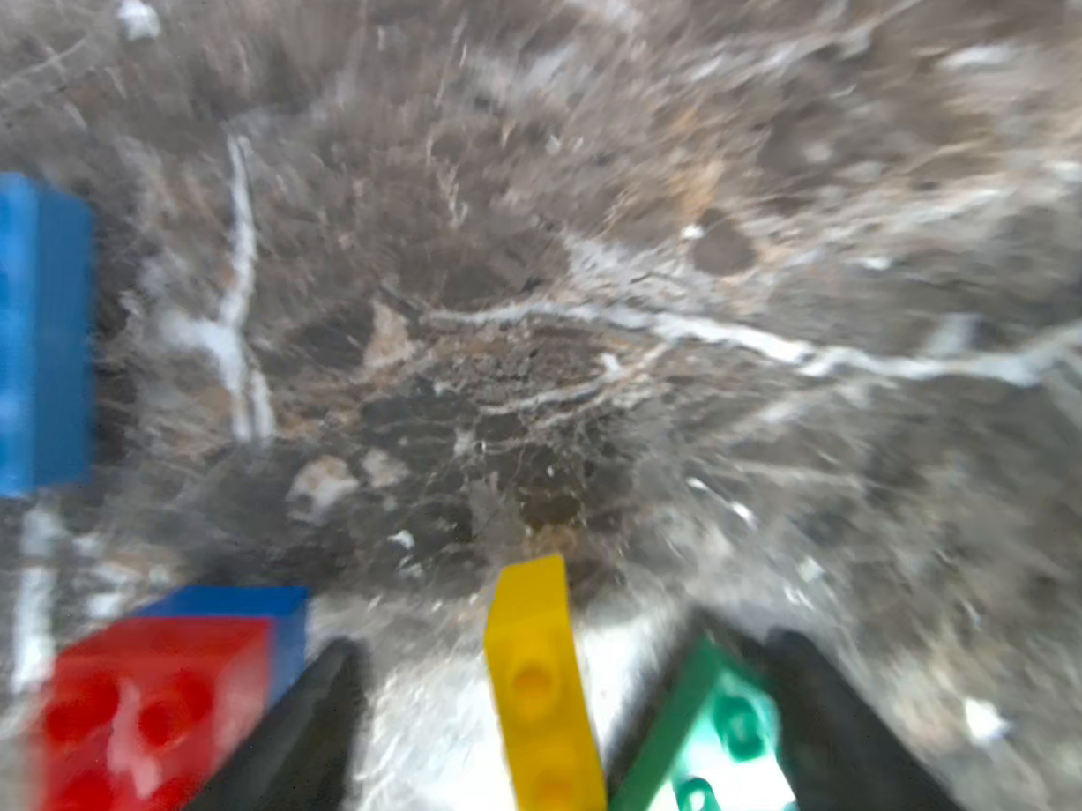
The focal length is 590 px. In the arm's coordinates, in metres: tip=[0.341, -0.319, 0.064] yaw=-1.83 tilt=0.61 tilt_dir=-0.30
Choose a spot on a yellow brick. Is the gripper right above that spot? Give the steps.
Yellow brick: pixel (540, 691)
Where the gripper would land: (556, 638)
Offset right in the picture: about -0.003 m
Offset up in the picture: about -0.008 m
Picture right, in the arm's axes = (cos(yaw), sin(yaw)) = (cos(-1.83), sin(-1.83)) = (-0.256, -0.967)
Picture up, in the arm's axes = (-sin(yaw), cos(yaw)) = (0.967, -0.256)
Move = offset right * picture right + offset up * picture up = -0.003 * (-0.256, -0.967) + (-0.008) * (0.967, -0.256) = (-0.007, 0.005) m
New position = tip + move = (0.341, -0.319) + (-0.007, 0.005) = (0.334, -0.314) m
Length of the move = sqrt((-0.007)^2 + 0.005^2) = 0.009 m
Lined up (within 0.02 m)? 0.009 < 0.02, so yes
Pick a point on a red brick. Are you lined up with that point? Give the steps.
Red brick: pixel (138, 708)
Where the gripper would land: (556, 638)
Offset right in the picture: about -0.072 m
Offset up in the picture: about -0.010 m
Picture right, in the arm's axes = (cos(yaw), sin(yaw)) = (cos(-1.83), sin(-1.83)) = (-0.256, -0.967)
Picture up, in the arm's axes = (-sin(yaw), cos(yaw)) = (0.967, -0.256)
Move = offset right * picture right + offset up * picture up = -0.072 * (-0.256, -0.967) + (-0.010) * (0.967, -0.256) = (0.009, 0.072) m
New position = tip + move = (0.341, -0.319) + (0.009, 0.072) = (0.350, -0.247) m
Length of the move = sqrt(0.009^2 + 0.072^2) = 0.073 m
Lined up (within 0.02 m)? 0.073 >= 0.02, so no
